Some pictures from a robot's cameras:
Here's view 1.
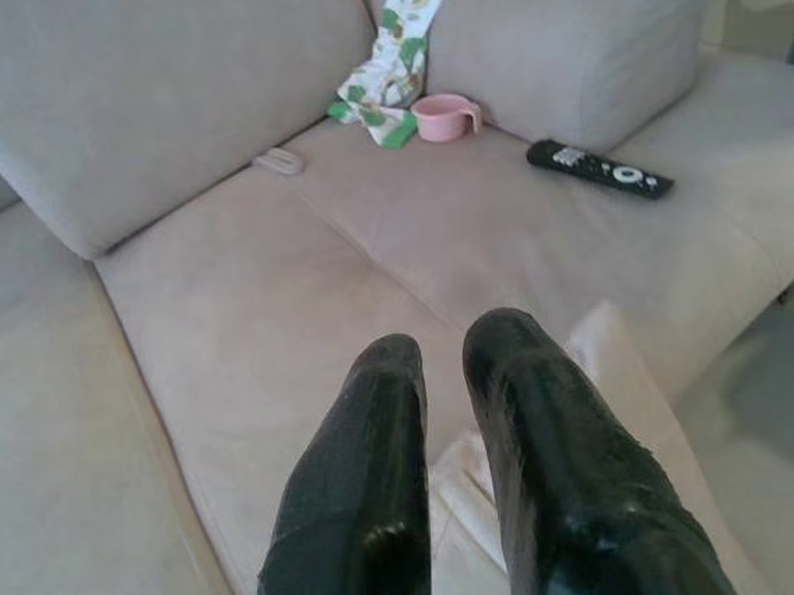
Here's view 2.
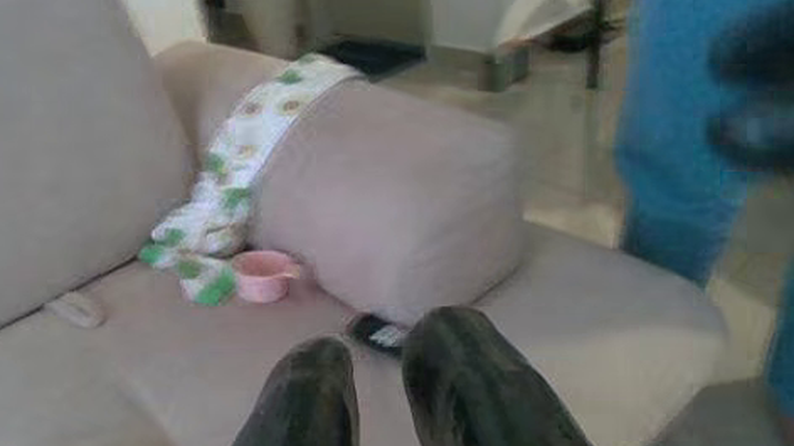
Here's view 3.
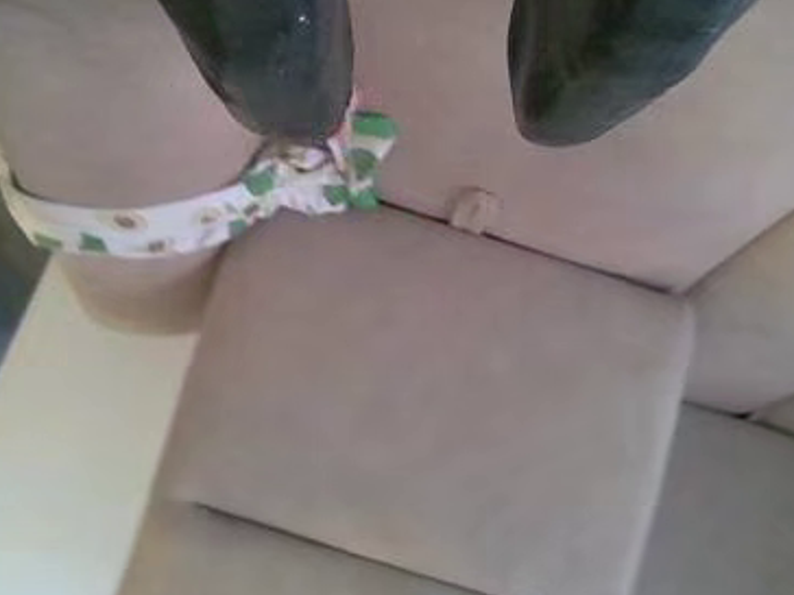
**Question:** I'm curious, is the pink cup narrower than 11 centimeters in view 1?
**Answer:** Yes

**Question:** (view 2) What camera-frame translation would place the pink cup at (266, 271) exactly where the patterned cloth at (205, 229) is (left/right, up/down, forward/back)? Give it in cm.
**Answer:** 8.9 centimeters to the left, 6.0 centimeters up, 6.7 centimeters forward

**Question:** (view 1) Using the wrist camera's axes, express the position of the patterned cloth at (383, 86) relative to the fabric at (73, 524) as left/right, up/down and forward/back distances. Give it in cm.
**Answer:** 29.1 centimeters to the right, 53.5 centimeters up, 32.1 centimeters forward

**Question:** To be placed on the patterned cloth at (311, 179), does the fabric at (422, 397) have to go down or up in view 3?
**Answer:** Up

